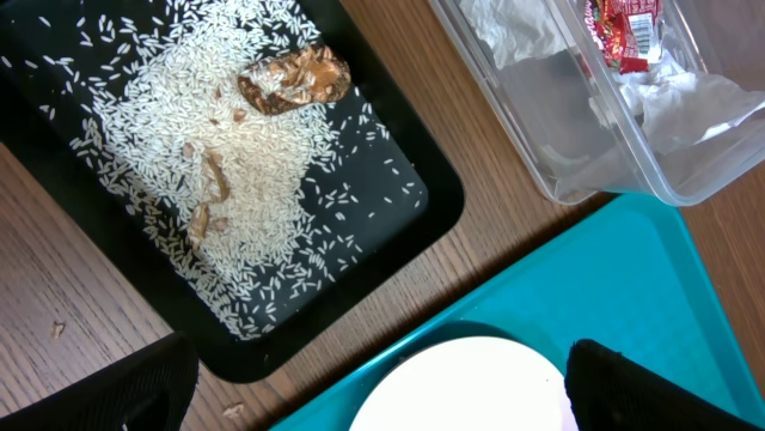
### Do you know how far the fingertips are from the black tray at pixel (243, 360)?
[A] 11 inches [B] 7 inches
B

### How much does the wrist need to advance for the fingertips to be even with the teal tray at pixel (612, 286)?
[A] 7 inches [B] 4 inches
A

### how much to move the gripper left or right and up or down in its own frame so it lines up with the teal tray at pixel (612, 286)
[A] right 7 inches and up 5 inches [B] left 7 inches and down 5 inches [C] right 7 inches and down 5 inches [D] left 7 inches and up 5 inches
C

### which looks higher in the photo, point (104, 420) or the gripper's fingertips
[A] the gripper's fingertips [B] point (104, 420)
A

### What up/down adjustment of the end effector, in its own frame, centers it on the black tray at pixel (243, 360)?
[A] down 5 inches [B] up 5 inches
A

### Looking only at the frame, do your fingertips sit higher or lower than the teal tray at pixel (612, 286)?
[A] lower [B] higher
A

